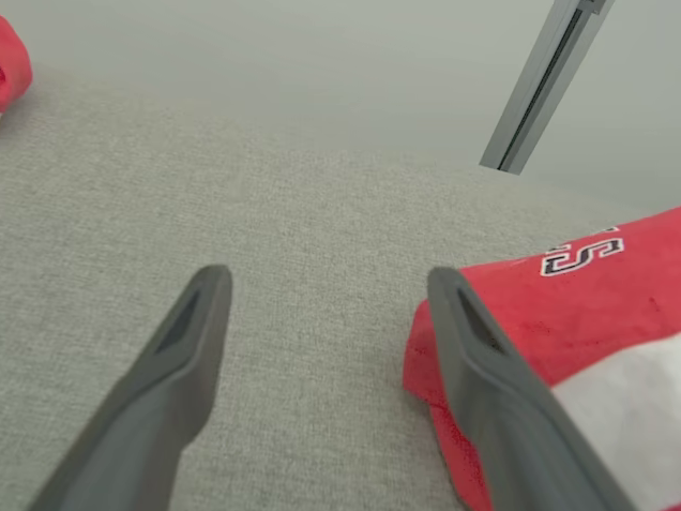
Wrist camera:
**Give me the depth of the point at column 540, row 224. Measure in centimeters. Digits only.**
34.6

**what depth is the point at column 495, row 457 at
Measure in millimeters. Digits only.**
74

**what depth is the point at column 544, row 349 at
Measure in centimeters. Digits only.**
15.5

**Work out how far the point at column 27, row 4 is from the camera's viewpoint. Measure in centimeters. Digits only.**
64.5

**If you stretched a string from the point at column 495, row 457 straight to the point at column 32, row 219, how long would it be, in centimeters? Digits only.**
23.0

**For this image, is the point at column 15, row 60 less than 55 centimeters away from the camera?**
Yes.

